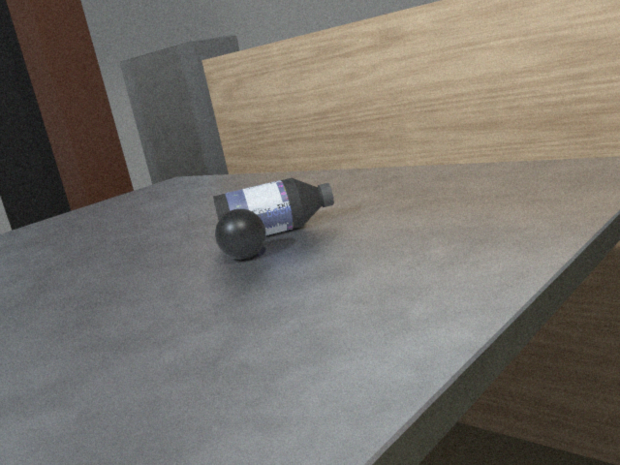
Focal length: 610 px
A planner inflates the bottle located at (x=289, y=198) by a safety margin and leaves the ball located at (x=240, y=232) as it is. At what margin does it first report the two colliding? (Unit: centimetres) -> 2.1
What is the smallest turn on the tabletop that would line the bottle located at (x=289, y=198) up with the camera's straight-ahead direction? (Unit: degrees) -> 81
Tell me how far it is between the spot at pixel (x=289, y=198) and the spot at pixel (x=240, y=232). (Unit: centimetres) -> 10.7
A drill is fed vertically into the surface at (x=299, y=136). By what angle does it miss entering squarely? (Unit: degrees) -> 90
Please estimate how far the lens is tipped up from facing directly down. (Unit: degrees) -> 75
